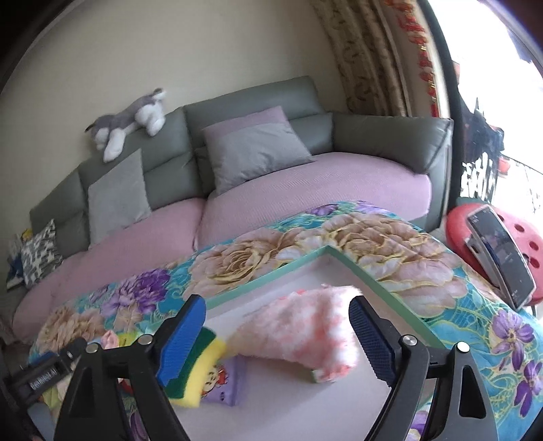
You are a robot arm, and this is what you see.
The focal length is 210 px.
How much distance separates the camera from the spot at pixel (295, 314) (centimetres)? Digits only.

17.2

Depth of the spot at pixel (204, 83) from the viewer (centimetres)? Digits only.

97.3

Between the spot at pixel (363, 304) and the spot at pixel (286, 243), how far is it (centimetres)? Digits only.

28.4

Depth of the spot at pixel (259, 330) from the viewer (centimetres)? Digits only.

17.5

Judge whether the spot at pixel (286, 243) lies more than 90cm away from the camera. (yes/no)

no

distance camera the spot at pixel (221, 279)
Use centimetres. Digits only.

33.7

